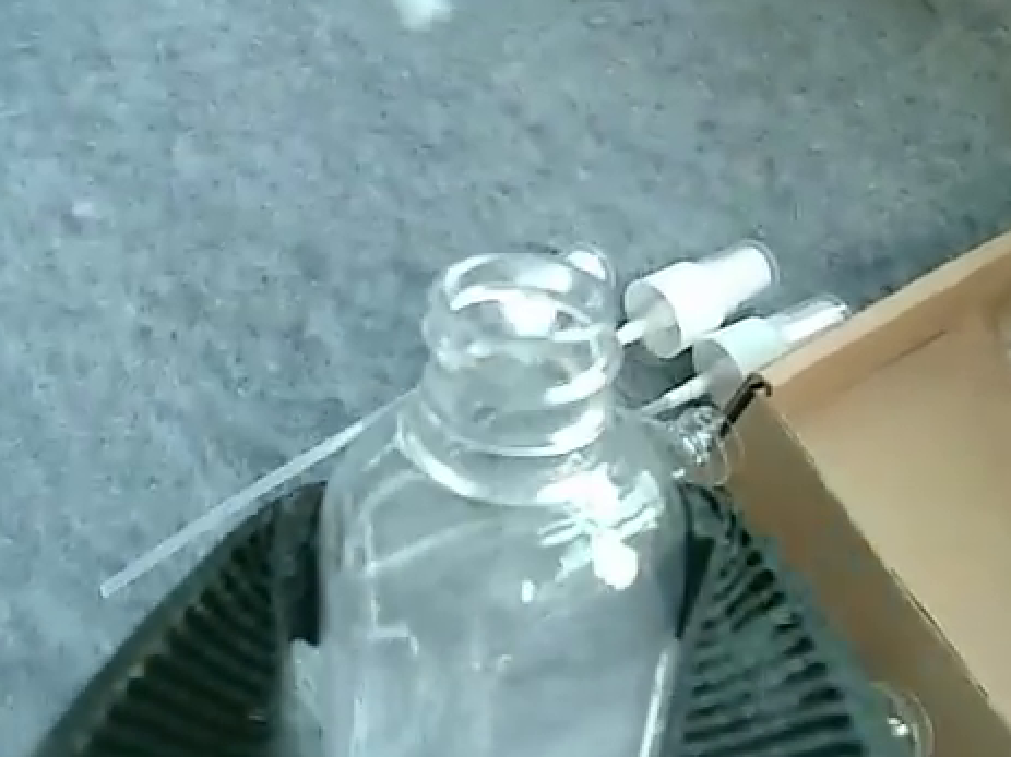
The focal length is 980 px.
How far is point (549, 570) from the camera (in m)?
0.113
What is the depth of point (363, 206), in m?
0.280
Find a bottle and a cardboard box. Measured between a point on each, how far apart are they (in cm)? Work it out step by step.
Bottle: pixel (505, 529), depth ≈ 11.3 cm
Cardboard box: pixel (966, 518), depth ≈ 25.9 cm
Difference in the image plane ≈ 12.1 cm
Depth difference = 25.9 − 11.3 = 14.6 cm
Straight-line distance = √(difference in the image plane² + depth difference²) = √(12.1² + 14.6²) = 19.0 cm
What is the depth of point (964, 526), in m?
0.258
